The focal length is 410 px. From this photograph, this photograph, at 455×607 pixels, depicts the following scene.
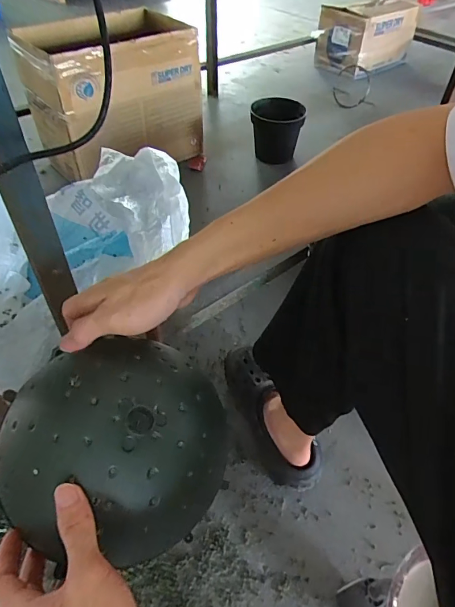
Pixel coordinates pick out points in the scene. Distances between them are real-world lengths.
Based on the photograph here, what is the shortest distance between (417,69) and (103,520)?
2.592 m

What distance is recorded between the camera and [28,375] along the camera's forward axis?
0.626 metres

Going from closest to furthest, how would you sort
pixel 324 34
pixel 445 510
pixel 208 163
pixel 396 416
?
pixel 445 510, pixel 396 416, pixel 208 163, pixel 324 34

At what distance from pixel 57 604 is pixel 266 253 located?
0.281 meters

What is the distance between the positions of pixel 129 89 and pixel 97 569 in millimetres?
1302

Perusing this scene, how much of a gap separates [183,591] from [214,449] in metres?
0.381

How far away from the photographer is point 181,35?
125.3 centimetres

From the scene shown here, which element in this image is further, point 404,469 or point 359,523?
point 359,523

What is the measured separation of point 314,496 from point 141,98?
1215 millimetres

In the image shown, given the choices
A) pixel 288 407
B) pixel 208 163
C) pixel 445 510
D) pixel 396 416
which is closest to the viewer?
pixel 445 510

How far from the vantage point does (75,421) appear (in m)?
0.318

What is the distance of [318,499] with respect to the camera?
0.703 m

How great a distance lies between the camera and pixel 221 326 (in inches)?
37.65

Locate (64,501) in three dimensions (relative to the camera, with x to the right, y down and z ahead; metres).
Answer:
(-0.115, 0.139, 0.296)

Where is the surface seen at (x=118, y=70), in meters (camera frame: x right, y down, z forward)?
(-0.320, -0.686, 1.189)

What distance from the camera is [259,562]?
0.638m

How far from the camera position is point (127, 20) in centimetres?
138.1

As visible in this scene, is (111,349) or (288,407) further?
(288,407)

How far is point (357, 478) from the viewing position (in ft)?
2.380

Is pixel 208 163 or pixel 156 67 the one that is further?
pixel 208 163

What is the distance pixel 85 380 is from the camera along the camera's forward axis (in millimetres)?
338

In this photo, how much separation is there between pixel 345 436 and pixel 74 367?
0.583 meters

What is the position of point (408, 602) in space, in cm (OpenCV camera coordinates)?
(19.5, 32.0, 44.1)
